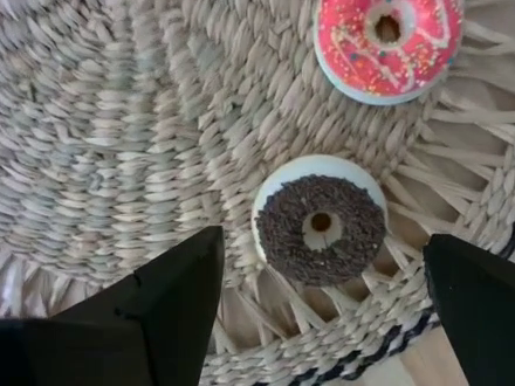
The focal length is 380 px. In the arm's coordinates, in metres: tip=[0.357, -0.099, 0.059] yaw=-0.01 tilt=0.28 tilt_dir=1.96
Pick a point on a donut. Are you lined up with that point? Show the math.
Donut: pixel (388, 22)
Spot straight below the gripper: (330, 225)
Error right in the image ≈ 0.018 m
Error up in the image ≈ 0.068 m
Image right, in the arm's axes = (cos(yaw), sin(yaw)) = (cos(-0.01), sin(-0.01)) = (1.000, -0.010)
Image up, in the arm's axes = (-sin(yaw), cos(yaw)) = (0.010, 1.000)
Move = error right * image right + error up * image up = 0.018 * (1.000, -0.010) + 0.068 * (0.010, 1.000) = (0.019, 0.068) m
New position = tip + move = (0.357, -0.099) + (0.019, 0.068) = (0.376, -0.031) m
Length of the move = sqrt(0.019^2 + 0.068^2) = 0.071 m
Lined up (within 0.02 m)? 0.071 >= 0.02, so no
